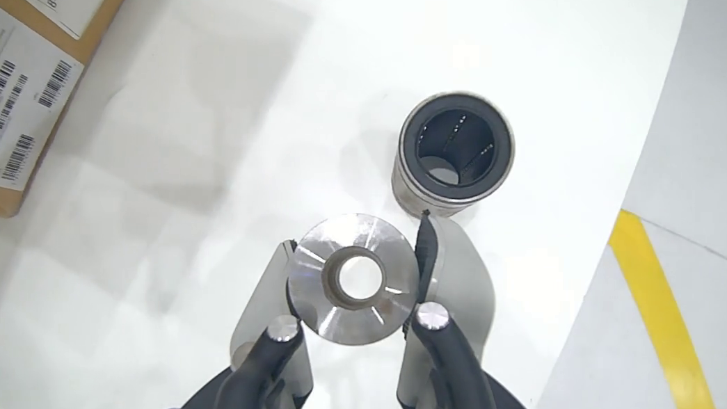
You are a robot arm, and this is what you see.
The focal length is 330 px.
The physical width of the silver roll seen at (348, 318) comes out to 0.040 metres.
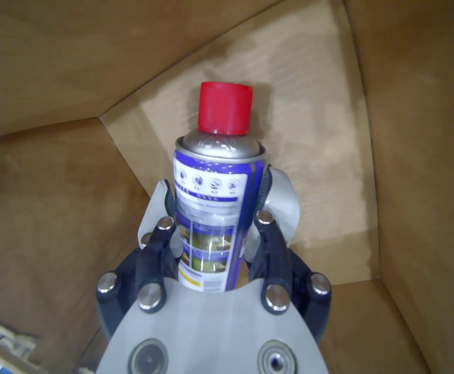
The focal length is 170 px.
The physical width of the glossy red cap comes out to 0.029 metres.
